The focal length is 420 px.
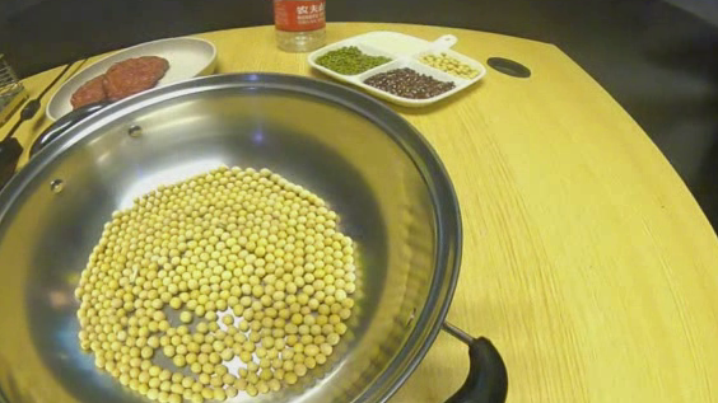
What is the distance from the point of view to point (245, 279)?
0.685 feet

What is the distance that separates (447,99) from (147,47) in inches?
15.60

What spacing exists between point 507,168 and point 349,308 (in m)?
0.199

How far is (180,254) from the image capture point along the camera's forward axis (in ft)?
0.718

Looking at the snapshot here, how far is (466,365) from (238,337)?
0.399 ft

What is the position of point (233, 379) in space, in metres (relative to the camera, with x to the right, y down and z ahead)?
(-0.059, 0.094, 0.168)

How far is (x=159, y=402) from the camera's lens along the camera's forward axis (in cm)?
15.5

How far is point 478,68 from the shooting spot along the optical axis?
43.1 cm

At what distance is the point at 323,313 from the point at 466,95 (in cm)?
31.3

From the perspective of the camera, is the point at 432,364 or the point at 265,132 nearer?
the point at 432,364

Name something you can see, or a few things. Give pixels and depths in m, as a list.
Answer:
- divided dish (397, 70): 0.419 m

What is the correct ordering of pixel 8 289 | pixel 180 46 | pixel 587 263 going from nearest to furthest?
pixel 8 289 → pixel 587 263 → pixel 180 46

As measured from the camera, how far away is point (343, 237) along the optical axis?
23.0 centimetres

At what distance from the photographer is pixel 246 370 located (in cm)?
17.2

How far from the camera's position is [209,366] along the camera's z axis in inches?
6.76

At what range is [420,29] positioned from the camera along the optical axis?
56.6 cm

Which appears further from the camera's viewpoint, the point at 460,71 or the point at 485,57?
the point at 485,57

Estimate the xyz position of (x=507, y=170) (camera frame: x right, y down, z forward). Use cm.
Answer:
(11.9, -3.3, 31.6)
